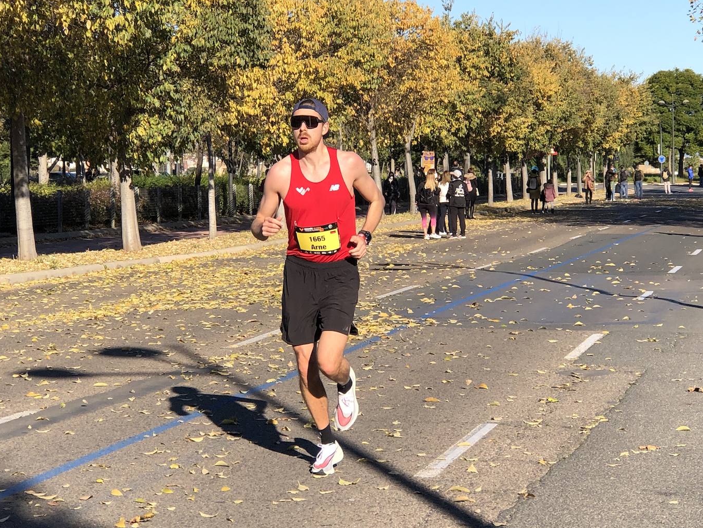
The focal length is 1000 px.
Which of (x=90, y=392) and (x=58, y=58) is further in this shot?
(x=58, y=58)

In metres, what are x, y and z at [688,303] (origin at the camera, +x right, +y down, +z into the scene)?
(4.45, 0.52, 13.14)

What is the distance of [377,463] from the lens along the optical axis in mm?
5887

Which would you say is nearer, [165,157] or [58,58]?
[58,58]

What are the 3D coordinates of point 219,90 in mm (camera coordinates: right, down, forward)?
(-3430, -4524, 25910)

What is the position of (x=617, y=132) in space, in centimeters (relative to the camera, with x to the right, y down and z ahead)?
(1907, -940, 7127)

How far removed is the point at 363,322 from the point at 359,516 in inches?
275

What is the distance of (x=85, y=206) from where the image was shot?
33359mm

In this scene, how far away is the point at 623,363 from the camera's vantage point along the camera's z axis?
8.99 meters

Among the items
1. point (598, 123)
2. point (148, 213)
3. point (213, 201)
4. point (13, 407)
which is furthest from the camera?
point (598, 123)

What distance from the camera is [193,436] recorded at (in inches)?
260

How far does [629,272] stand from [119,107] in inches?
450

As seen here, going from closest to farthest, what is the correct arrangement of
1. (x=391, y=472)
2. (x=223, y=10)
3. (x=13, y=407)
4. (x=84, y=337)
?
(x=391, y=472), (x=13, y=407), (x=84, y=337), (x=223, y=10)

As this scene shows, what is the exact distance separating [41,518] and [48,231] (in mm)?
27827

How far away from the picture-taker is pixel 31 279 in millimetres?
18761

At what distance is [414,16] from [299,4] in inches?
249

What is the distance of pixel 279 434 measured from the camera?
6.66 meters

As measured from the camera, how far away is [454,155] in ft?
226

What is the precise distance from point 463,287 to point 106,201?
22016 millimetres

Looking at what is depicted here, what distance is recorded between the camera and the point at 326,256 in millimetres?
5602

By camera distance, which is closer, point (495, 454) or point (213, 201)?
point (495, 454)

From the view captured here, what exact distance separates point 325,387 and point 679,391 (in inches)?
110

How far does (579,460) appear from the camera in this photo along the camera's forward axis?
231 inches
